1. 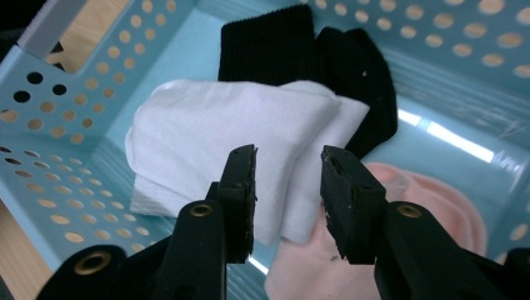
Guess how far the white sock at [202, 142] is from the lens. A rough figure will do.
About 17 centimeters
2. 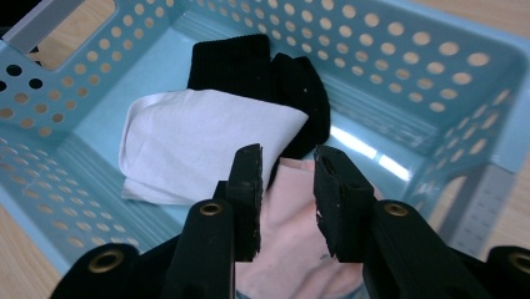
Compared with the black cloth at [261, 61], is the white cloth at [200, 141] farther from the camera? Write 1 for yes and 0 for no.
0
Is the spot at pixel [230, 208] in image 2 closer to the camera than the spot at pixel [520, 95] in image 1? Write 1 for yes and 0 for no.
1
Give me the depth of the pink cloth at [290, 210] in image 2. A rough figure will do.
About 17 centimeters
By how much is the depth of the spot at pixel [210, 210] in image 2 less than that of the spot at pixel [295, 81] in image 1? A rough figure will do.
10 centimeters
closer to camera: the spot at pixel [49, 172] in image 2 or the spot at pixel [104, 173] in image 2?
The spot at pixel [49, 172] in image 2
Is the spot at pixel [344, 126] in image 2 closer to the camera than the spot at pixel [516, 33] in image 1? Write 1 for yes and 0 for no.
0
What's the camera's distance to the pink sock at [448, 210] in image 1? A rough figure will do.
About 14 centimeters
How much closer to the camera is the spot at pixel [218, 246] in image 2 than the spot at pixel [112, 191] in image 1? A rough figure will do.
15 centimeters
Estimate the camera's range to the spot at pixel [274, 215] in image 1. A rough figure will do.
About 15 centimeters
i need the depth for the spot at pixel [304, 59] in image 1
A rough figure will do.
About 17 centimeters
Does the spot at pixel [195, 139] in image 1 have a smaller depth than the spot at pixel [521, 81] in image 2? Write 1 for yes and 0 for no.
0
